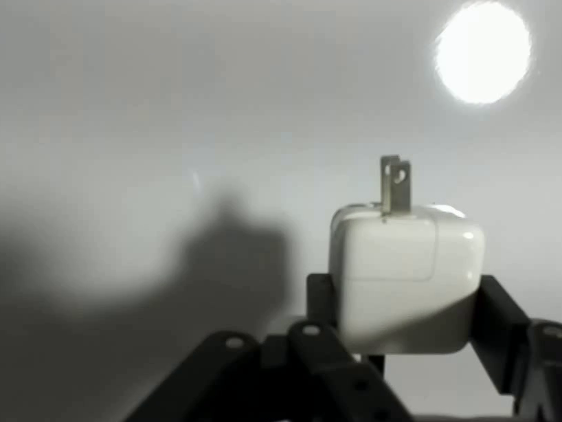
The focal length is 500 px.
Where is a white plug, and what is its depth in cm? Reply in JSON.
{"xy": [404, 254], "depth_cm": 14.2}
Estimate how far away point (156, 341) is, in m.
0.257
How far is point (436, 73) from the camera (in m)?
0.253
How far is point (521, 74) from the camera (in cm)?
26.1
